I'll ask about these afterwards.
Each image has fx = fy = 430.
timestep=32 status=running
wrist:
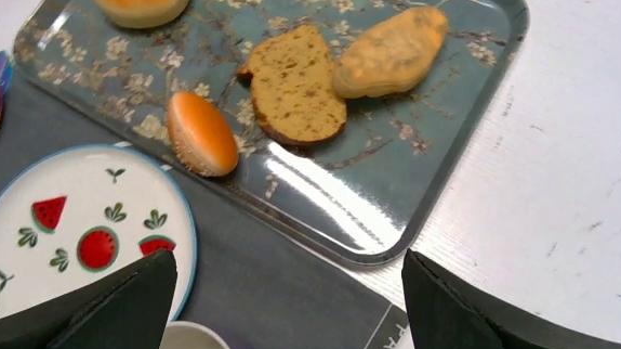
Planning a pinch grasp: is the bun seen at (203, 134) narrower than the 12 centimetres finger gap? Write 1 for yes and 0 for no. 1
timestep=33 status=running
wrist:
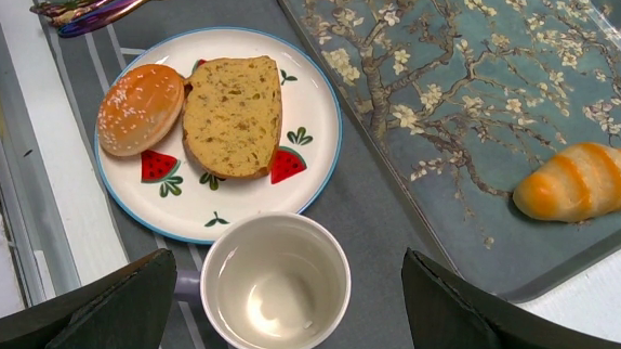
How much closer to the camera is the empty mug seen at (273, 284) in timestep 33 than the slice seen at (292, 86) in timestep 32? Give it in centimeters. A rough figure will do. 5 centimetres
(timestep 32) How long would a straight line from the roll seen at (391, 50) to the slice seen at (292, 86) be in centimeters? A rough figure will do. 9 centimetres
